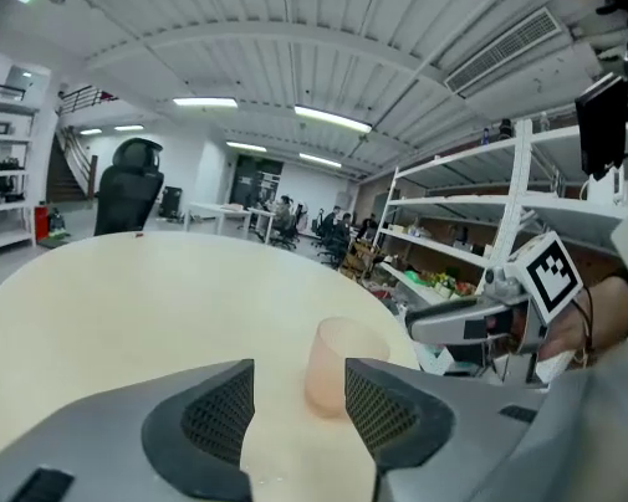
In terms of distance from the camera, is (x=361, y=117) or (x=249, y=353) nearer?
(x=249, y=353)

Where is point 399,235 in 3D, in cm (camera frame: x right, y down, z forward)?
(104.8, -20.1, 220.9)

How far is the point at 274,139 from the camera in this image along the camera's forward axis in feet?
16.557

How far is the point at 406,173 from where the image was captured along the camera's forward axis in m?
2.443

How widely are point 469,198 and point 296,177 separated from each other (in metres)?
4.680

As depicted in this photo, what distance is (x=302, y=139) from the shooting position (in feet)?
15.973

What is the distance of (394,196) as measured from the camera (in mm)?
2935

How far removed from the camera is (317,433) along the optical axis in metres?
0.154

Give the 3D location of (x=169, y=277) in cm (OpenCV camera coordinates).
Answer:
(-35.4, 6.0, 38.7)

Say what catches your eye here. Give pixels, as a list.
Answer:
- cup (338, 365)

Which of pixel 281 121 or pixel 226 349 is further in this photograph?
pixel 281 121

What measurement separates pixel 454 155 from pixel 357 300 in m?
1.849

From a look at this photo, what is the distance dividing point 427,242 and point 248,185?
4.957 meters

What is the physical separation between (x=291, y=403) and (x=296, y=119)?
451.5 centimetres

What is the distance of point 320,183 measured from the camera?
5.313m

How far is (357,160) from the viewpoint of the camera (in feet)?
17.279

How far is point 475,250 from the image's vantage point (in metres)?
1.137
